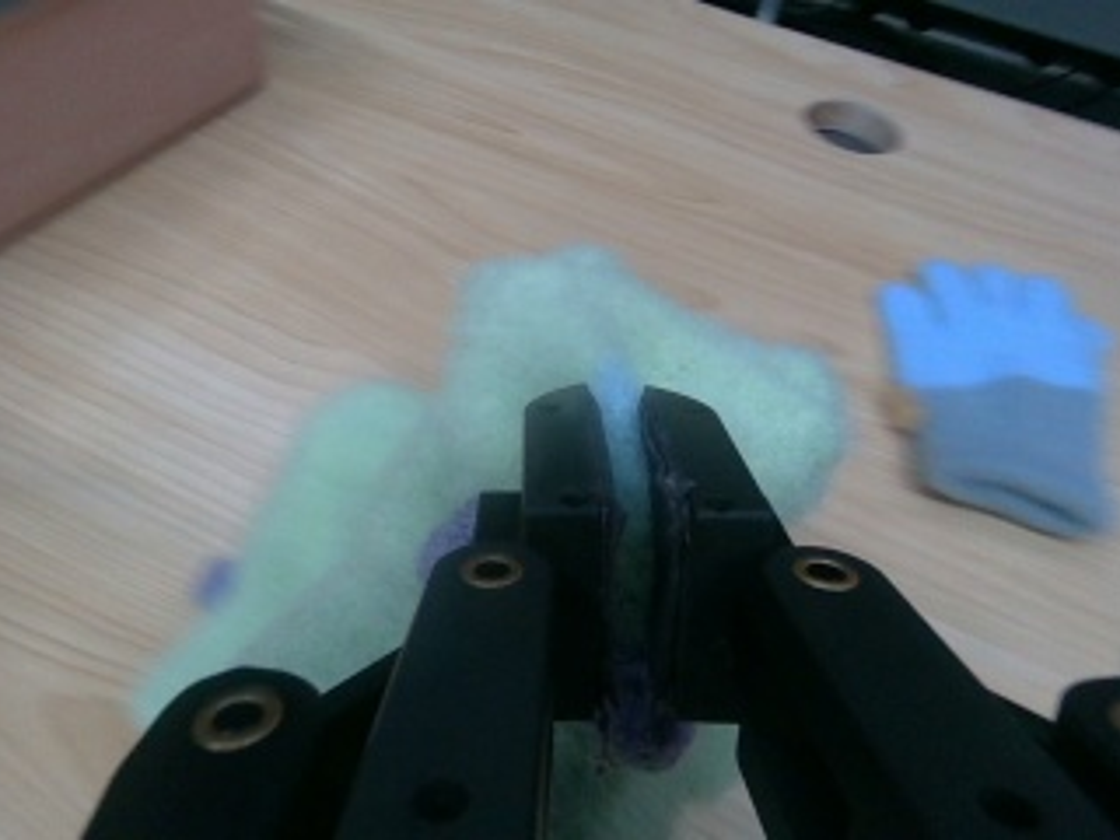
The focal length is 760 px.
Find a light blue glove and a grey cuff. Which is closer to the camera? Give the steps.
Light blue glove: at (999, 351), depth ≈ 27.5 cm
Grey cuff: at (1016, 428), depth ≈ 24.7 cm
Compare the depths: 24.7 < 27.5
Closer: grey cuff
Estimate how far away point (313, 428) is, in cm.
21.3
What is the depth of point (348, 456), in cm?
20.7
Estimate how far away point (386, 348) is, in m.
0.260
